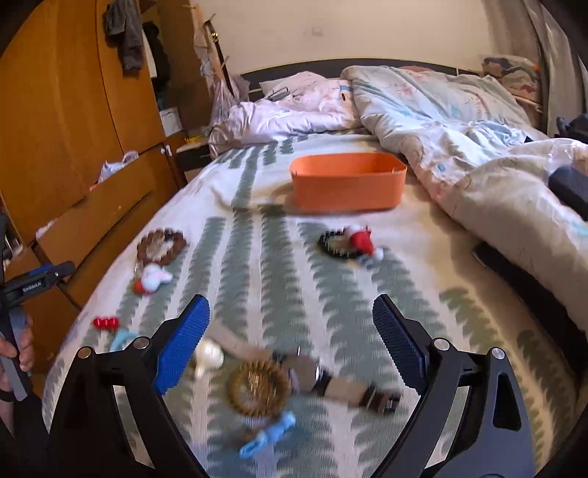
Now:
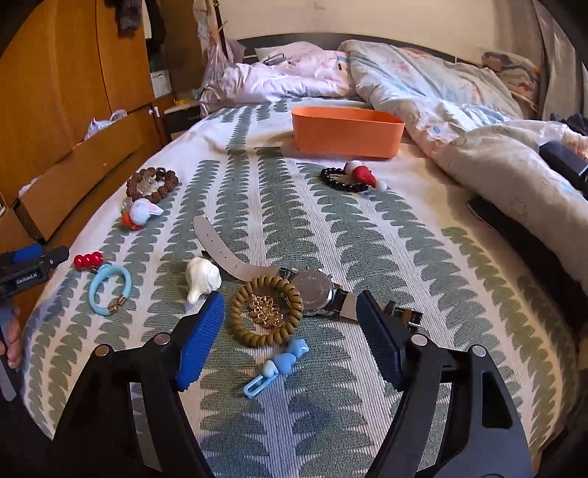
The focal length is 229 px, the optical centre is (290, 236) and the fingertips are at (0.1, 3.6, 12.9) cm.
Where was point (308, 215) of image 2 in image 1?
[303, 293]
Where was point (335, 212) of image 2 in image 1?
[330, 288]
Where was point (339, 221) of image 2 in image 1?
[332, 299]
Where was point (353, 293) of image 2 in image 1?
[339, 376]
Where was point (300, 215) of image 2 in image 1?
[295, 293]
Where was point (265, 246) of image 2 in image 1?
[262, 325]
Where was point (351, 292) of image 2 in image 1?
[337, 375]
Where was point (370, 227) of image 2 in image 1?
[362, 305]
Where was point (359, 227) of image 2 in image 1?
[351, 306]
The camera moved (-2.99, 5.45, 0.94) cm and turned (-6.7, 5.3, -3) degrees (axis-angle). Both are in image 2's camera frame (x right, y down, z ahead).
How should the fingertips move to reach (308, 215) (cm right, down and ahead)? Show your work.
In image 1: (303, 293)
Lens distortion: small
With the camera's turn undone = (303, 293) rotated by (6.7, -5.3, 3) degrees = (279, 265)
Shift in y = 265 − 215 = 50 px
Pixels from centre = 265 − 236 = 29 px
Depth = (focal length × move down − pixels from centre × move ahead) ÷ shift = (229 × 5.45 − 29 × 0.94) ÷ 50 = (1248.05 − 27.26) ÷ 50 = 1220.79 ÷ 50 = 24.4 cm
Right of the camera = (x − centre x) × depth ÷ focal length = (308 − 290) × 24.4 ÷ 229 = 1.9 cm
Down from the camera = (y − centre y) × depth ÷ focal length = (215 − 236) × 24.4 ÷ 229 = -2.2 cm
Offset = (right, down, depth) − fingertips = (1.9, -2.2, 24.4) − (0.1, 3.6, 12.9) = (1.8, -5.8, 11.5) cm
Between the fingers? no
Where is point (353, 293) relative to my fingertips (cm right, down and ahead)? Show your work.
In image 1: (339, 376)
Lens distortion: too large to triangulate
Depth ≈ 16.5 cm
Right of the camera ≈ 4.8 cm
Down from the camera ≈ 4.3 cm
Offset = (right, down, depth) − fingertips = (4.8, 4.3, 16.5) − (0.1, 3.6, 12.9) = (4.7, 0.7, 3.6) cm
Between the fingers? no
